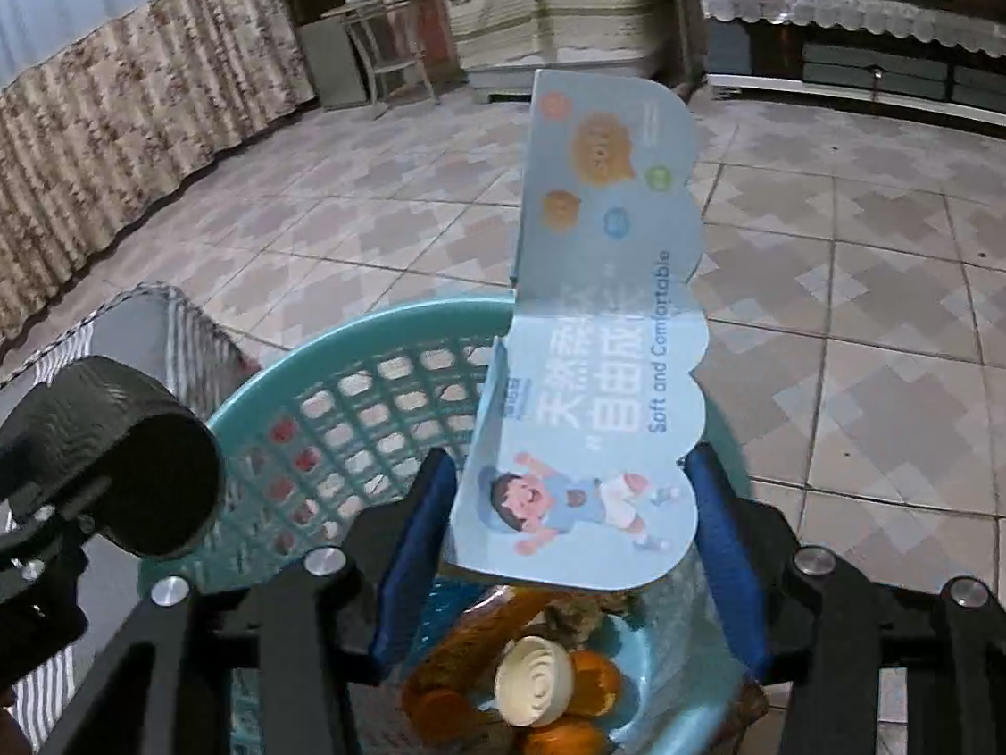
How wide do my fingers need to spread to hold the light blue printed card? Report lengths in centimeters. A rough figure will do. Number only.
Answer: 5
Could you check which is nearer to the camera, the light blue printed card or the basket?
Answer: light blue printed card
